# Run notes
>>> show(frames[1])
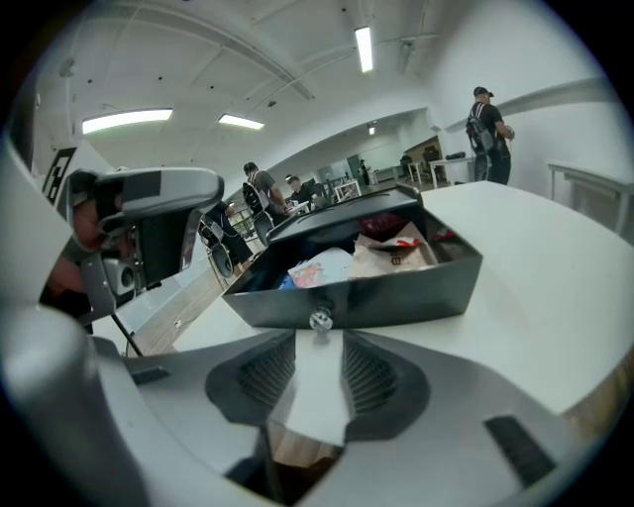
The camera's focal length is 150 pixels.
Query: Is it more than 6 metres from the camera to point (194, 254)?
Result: no
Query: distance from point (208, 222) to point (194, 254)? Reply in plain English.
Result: The distance of point (208, 222) from point (194, 254) is about 3.90 metres.
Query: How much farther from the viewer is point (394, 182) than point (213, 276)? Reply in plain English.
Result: The range offset of point (394, 182) beyond point (213, 276) is 1.55 metres.
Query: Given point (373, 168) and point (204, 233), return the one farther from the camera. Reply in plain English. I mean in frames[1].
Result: Of point (373, 168) and point (204, 233), the more distant from the viewpoint is point (373, 168).
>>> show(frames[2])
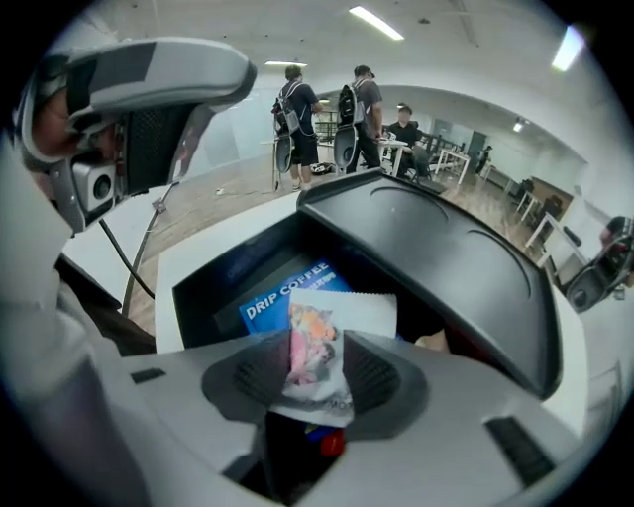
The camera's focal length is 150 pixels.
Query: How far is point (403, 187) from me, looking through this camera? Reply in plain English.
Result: From the lens, point (403, 187) is about 0.16 metres away.
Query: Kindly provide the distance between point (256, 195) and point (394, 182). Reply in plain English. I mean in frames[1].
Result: The distance from point (256, 195) to point (394, 182) is 5.31 metres.
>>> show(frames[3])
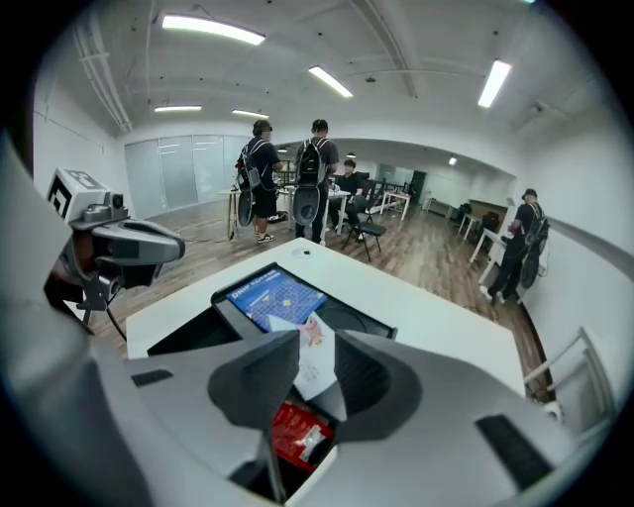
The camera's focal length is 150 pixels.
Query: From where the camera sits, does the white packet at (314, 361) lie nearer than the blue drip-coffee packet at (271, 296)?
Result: yes
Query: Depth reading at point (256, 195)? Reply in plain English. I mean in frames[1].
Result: From the lens, point (256, 195) is about 1.59 metres away.
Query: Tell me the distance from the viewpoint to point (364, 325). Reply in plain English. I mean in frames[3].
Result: Point (364, 325) sits 0.19 metres from the camera.
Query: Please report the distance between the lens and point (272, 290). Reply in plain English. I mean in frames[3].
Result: In camera coordinates, point (272, 290) has a depth of 0.22 metres.
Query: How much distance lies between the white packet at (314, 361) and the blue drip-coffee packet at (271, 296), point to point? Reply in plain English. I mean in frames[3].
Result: The distance separating the white packet at (314, 361) and the blue drip-coffee packet at (271, 296) is roughly 0.11 metres.
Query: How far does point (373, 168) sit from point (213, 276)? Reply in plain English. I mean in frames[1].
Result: A string stretched from point (213, 276) to point (373, 168) would measure 6.24 metres.
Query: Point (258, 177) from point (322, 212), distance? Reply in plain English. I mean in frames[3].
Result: In the real scene, point (258, 177) and point (322, 212) are separated by 0.87 metres, point to point.
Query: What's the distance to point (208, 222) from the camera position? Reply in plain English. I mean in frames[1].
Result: Relative to the camera, point (208, 222) sits at a depth of 1.53 metres.
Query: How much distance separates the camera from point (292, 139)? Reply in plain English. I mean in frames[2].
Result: The distance from the camera to point (292, 139) comes out to 1.41 metres.
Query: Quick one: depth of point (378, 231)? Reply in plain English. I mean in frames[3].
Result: Point (378, 231) is at a depth of 1.82 metres.
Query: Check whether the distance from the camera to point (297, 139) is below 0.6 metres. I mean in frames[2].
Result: no
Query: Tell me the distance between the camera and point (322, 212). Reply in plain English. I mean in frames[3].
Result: The estimated depth of point (322, 212) from the camera is 1.81 metres.
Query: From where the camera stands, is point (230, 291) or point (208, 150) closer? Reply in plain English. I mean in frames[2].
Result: Between point (208, 150) and point (230, 291), the nearer to the camera turns out to be point (230, 291).
